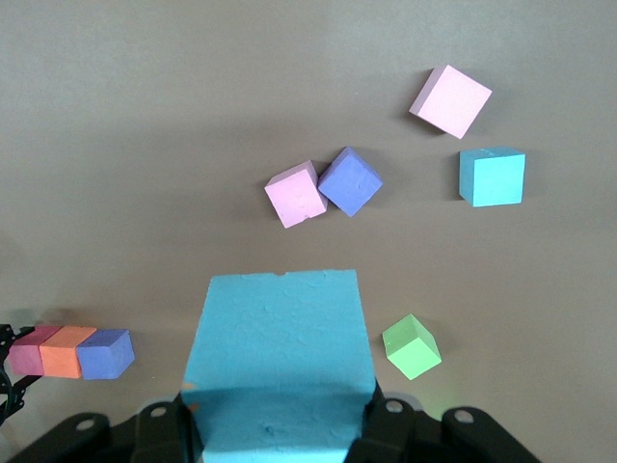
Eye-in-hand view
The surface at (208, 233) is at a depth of 22.5 in.
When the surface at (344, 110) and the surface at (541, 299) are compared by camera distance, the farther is the surface at (541, 299).
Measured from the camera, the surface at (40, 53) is 19.3 in away.
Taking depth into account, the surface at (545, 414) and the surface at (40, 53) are 38.3 in apart.
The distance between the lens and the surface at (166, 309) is 25.0 in.
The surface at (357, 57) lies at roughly 18.2 in from the camera.
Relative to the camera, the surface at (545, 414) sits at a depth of 26.0 in.
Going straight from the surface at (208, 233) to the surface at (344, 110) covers 10.7 in.
